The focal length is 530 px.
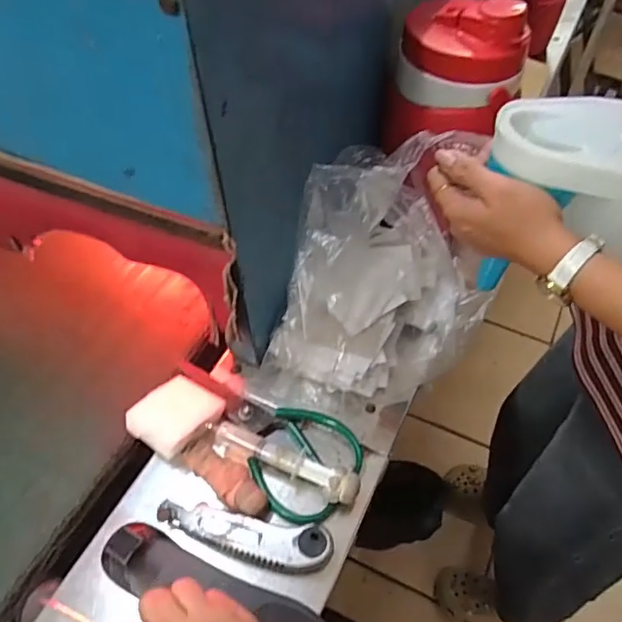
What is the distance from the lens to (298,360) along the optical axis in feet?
1.66

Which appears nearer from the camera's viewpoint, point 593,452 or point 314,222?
point 314,222

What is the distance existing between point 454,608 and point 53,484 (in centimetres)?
94.7

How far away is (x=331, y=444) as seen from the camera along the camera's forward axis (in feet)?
1.64

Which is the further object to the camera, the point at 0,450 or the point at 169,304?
the point at 169,304

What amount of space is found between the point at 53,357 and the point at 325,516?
34.4cm

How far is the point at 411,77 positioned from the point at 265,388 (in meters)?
0.35

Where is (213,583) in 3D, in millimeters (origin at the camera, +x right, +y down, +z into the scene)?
(-77, 218, 417)

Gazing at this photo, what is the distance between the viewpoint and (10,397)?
0.56 meters

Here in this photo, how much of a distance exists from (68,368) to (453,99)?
48.9 cm

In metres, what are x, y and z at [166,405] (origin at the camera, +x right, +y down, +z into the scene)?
(-0.132, 0.087, 0.489)

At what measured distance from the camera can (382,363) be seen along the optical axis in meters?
0.53

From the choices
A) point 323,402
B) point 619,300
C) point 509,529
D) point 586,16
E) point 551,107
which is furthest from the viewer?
point 586,16

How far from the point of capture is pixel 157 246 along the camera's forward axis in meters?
0.46

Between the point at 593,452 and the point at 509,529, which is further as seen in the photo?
the point at 509,529

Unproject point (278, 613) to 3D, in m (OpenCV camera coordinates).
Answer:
(-0.025, 0.236, 0.403)

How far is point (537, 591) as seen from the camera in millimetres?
769

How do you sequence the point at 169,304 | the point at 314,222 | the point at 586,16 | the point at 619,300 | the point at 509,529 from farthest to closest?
the point at 586,16 > the point at 509,529 > the point at 169,304 > the point at 314,222 > the point at 619,300

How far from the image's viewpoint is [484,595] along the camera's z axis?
1.06 metres

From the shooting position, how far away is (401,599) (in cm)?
110.7

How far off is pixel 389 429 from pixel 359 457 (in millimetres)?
47

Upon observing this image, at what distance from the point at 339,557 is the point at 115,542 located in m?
0.18

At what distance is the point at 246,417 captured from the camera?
1.655ft
